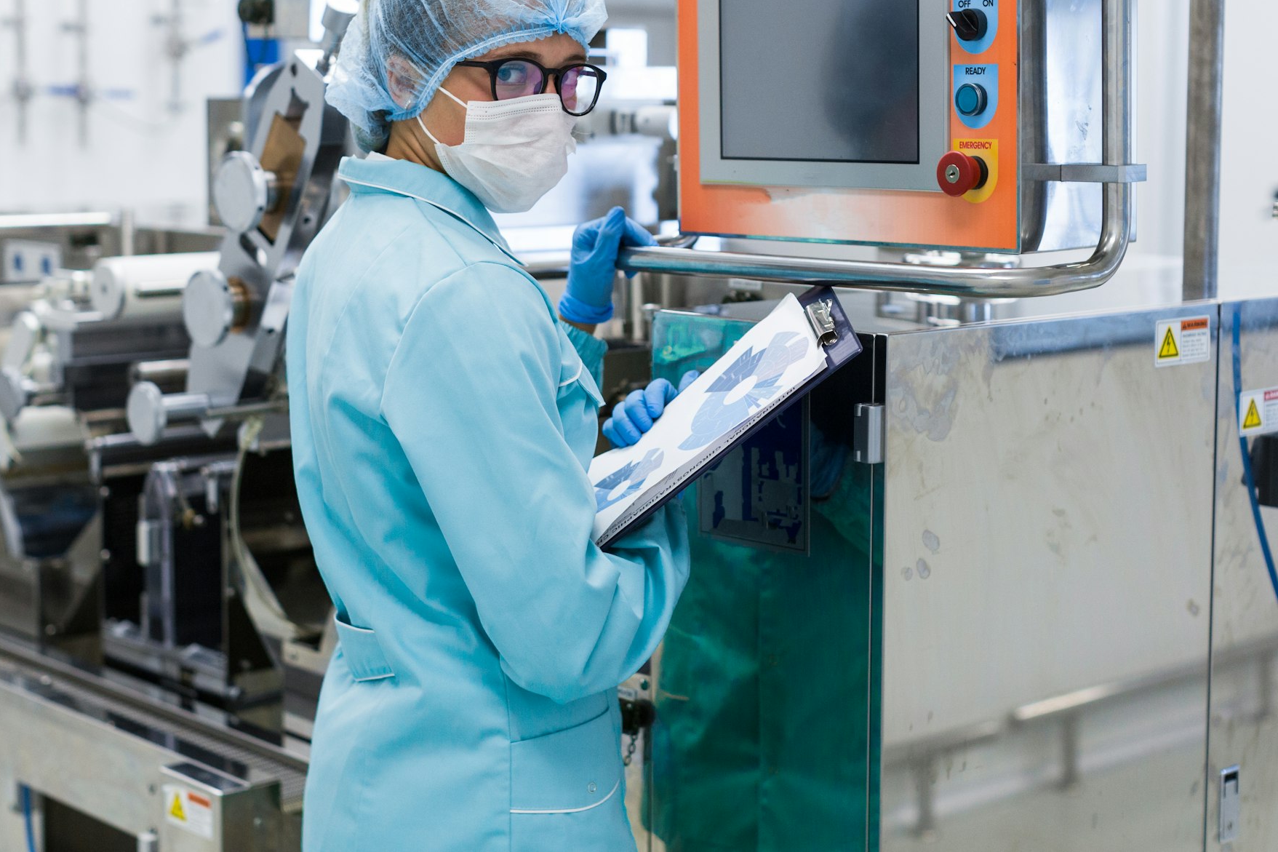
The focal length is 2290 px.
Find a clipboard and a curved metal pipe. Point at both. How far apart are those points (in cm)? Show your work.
Clipboard: pixel (744, 427), depth ≈ 196.9 cm
Curved metal pipe: pixel (904, 273), depth ≈ 213.3 cm
Offset in the image plane ≈ 21.4 cm
Depth offset = 213.3 - 196.9 = 16.4 cm
Total distance = √(offset in the image plane² + depth offset²) = √(21.4² + 16.4²) = 27.0 cm
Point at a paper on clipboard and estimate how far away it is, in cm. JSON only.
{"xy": [709, 412], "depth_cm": 204.0}
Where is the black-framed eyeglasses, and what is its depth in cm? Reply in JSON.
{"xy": [537, 78], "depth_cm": 206.1}
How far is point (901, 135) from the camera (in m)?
2.180
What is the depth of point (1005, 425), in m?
2.171
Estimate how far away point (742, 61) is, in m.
2.284
